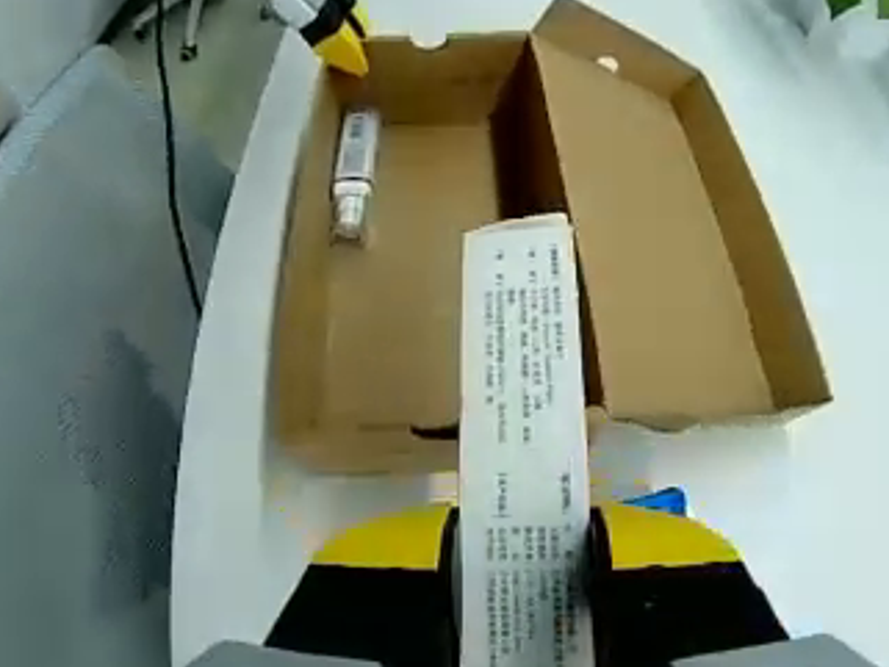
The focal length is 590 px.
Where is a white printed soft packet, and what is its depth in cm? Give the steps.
Location: (524, 430)
Endpoints: (459, 474), (587, 470)
Apparent span = sqrt((587 - 459)^2 + (474 - 470)^2) = 128 px
Real span ≈ 2.6 cm
Depth = focal length * real span / apparent span = 590 * 2.6 / 128 = 12.0 cm
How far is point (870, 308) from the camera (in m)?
0.410
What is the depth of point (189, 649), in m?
0.238
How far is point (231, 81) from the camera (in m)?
1.580
